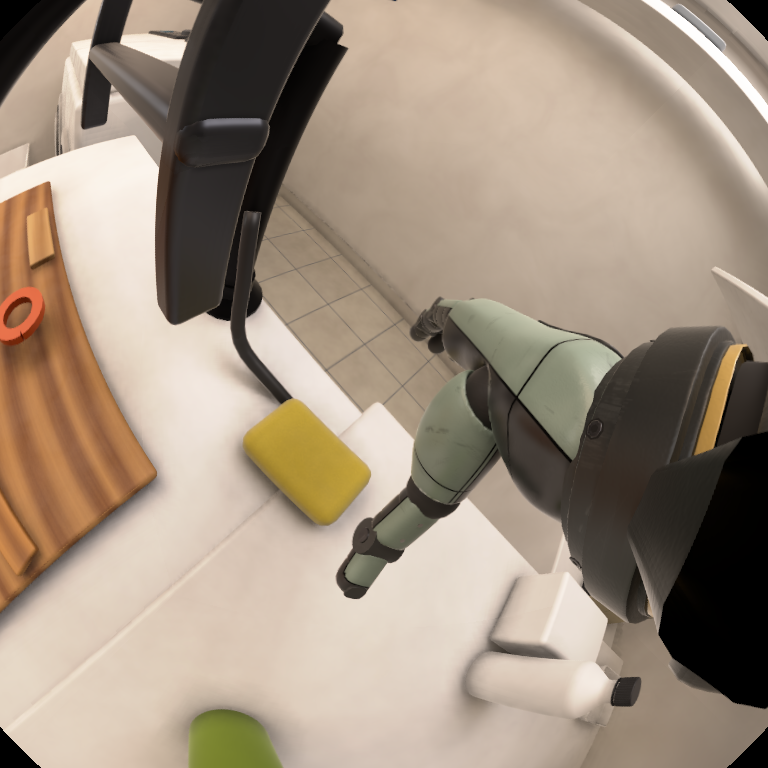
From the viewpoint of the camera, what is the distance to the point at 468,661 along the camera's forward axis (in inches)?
10.56

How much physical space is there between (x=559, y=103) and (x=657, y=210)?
0.63 m

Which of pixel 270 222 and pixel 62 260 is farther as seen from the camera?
pixel 270 222

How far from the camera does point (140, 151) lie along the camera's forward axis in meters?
0.38

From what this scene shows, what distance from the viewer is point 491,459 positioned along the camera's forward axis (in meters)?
0.09

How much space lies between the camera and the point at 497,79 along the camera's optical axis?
869 mm

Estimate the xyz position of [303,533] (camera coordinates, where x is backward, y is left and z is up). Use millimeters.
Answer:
(-271, 78, -145)

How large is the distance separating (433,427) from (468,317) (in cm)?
4.5

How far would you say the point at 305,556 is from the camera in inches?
10.26

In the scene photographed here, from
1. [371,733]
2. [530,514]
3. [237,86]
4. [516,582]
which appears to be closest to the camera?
[237,86]

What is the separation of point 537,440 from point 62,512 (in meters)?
0.33

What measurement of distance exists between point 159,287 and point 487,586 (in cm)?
46.9

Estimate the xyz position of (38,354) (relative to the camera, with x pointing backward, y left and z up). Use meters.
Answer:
(-0.175, 0.358, 0.031)

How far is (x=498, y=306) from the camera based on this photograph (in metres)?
0.11

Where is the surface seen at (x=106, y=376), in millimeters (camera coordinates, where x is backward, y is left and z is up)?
(-233, 290, 8)

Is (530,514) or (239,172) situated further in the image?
(530,514)

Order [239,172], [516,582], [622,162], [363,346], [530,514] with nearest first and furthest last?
[239,172] < [516,582] < [530,514] < [622,162] < [363,346]

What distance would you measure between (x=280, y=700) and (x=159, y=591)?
0.15m

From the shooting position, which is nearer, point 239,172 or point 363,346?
point 239,172

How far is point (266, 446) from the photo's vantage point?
0.867ft

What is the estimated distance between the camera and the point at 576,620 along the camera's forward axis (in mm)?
266

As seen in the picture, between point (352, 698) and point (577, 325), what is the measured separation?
1.62 meters

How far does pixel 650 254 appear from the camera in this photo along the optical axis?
93.0 centimetres
